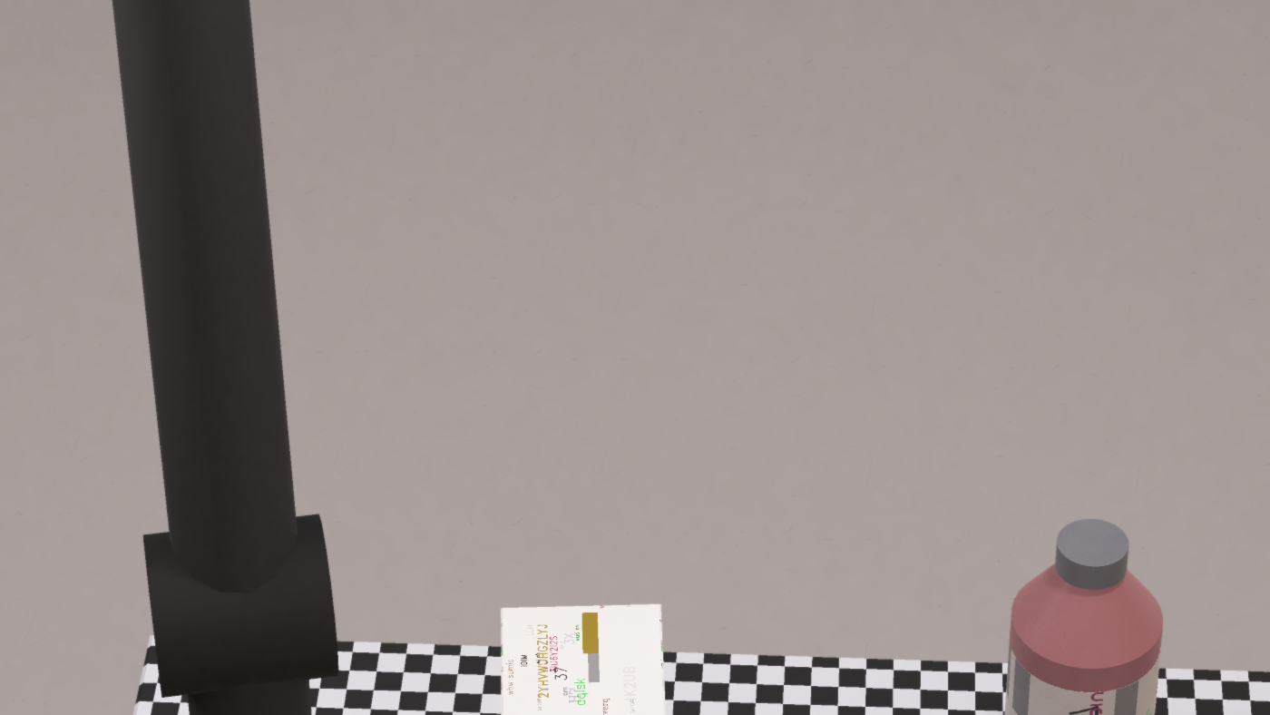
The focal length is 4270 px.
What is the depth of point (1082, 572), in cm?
177.0
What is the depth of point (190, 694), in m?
1.71
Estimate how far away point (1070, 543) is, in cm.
177.8
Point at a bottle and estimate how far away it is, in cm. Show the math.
Position in the image: (1085, 631)
Endpoints: (1011, 614), (1162, 623)
Span in the image = √((1162 − 1011)² + (623 − 614)²) = 151 px
Real span ≈ 6.3 cm
Distance = focal length × real span / span in the image = 4270 × 6.3 / 151 = 178.2 cm
